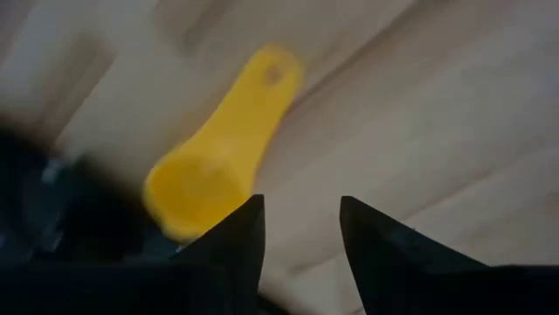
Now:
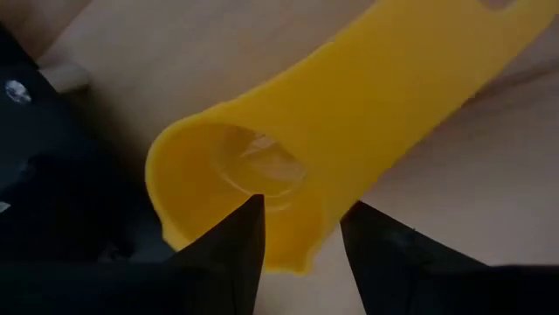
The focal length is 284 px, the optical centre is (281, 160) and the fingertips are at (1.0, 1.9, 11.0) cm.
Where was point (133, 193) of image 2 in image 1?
[134, 217]
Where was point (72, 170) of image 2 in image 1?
[91, 211]
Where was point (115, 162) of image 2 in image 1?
[117, 199]
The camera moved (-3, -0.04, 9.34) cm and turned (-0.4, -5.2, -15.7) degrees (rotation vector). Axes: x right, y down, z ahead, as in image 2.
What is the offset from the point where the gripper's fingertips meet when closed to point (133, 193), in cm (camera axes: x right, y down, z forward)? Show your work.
Same point in image 1: (134, 217)
Lens distortion: small
With the camera's turn undone = (134, 217) rotated by (0.4, 5.2, 15.7) degrees = (156, 176)
Shift in x = 156 - 133 = 23 px
Pixels from centre = 156 - 281 = -125 px
Depth = (focal length · move right - pixels from centre · move ahead) / shift = (284 · (-3) - (-125) · 9.34) / 23 = (-852 - (-1167.5)) / 23 = 315.5 / 23 = 13.7 cm
Right of the camera = (x - centre x) · depth / focal length = (133 - 281) · 13.7 / 284 = -7.1 cm
Down from the camera = (y - centre y) · depth / focal length = (193 - 160) · 13.7 / 284 = 1.6 cm
Offset = (right, down, depth) - fingertips = (-7.1, 1.6, 13.7) - (1.0, 1.9, 11.0) = (-8.1, -0.3, 2.7) cm
Between the fingers? no
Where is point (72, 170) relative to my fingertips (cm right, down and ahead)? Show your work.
Same point in image 1: (91, 211)
Lens distortion: small
With the camera's turn undone = (91, 211) rotated by (0.4, 5.2, 15.7) degrees = (120, 159)
Shift in x = 120 - 72 = 48 px
Pixels from centre = 120 - 281 = -161 px
Depth = (focal length · move right - pixels from centre · move ahead) / shift = (284 · (-3) - (-161) · 9.34) / 48 = (-852 - (-1503.74)) / 48 = 651.74 / 48 = 13.6 cm
Right of the camera ≈ -10.2 cm
Down from the camera ≈ 0.5 cm
Offset = (right, down, depth) - fingertips = (-10.2, 0.5, 13.6) - (1.0, 1.9, 11.0) = (-11.2, -1.4, 2.6) cm
Between the fingers? no
